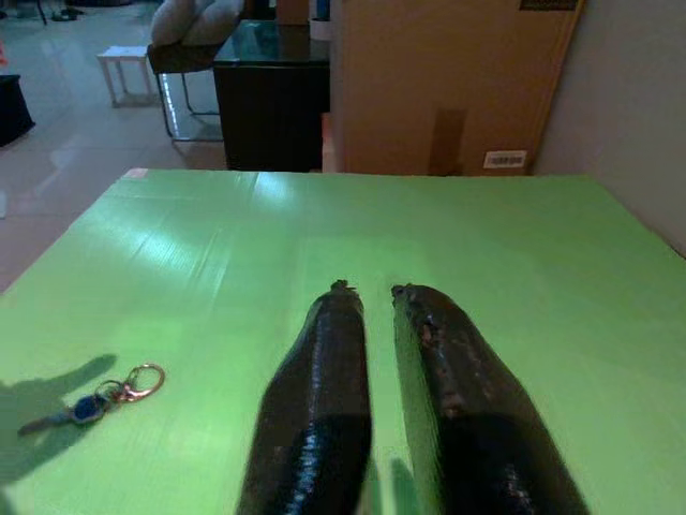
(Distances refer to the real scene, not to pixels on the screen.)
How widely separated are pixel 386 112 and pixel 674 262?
391 millimetres

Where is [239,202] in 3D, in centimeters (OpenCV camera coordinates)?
(-12.0, -6.4, 46.7)

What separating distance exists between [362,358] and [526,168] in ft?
2.25

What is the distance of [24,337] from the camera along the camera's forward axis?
0.990 feet

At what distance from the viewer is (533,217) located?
46.2 centimetres

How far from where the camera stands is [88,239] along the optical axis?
403mm

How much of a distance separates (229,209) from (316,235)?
10.8 cm

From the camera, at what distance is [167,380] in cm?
27.7

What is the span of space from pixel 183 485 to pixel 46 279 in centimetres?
23.8

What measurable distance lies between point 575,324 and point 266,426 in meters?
0.34

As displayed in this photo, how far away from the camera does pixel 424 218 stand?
45.2 cm

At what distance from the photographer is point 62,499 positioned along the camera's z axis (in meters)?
0.22

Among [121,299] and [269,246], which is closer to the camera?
[121,299]

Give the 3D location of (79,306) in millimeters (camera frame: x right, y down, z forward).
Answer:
(-212, 36, 329)

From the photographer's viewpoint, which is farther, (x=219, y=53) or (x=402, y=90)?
(x=219, y=53)

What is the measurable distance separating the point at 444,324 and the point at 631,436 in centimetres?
26.5

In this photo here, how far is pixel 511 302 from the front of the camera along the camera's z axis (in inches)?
13.84

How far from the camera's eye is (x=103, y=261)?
0.38m

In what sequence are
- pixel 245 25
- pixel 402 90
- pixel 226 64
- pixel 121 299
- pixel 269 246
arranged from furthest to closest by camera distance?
1. pixel 245 25
2. pixel 226 64
3. pixel 402 90
4. pixel 269 246
5. pixel 121 299

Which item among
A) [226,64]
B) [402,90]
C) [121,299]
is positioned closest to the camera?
[121,299]

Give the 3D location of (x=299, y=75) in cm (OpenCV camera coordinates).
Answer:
(-10.4, -39.7, 89.8)

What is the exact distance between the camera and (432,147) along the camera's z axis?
0.64 meters

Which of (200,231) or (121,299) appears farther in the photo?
(200,231)
